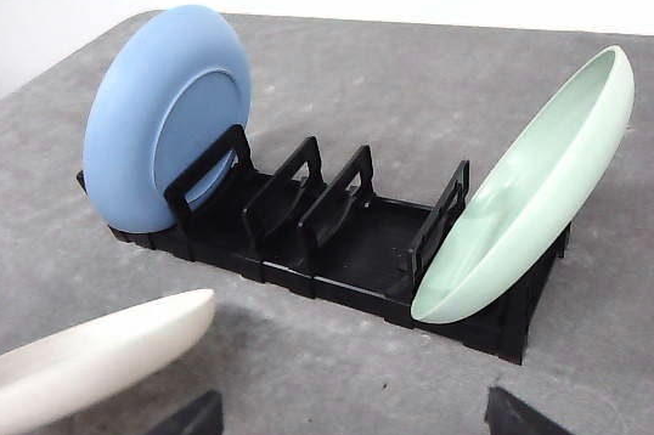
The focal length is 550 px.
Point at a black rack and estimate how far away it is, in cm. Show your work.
Pixel: (333, 241)
Opposite edges: (319, 296), (366, 146)
Apparent span = sqrt((366 - 319)^2 + (296 - 146)^2) = 157 px
Actual span ≈ 12.9 cm
Depth = focal length * actual span / apparent span = 550 * 12.9 / 157 = 45.2 cm
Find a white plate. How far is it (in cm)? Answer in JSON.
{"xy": [57, 374], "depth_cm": 27.3}
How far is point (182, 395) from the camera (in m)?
0.404
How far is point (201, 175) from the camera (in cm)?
48.4
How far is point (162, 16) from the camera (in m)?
0.395
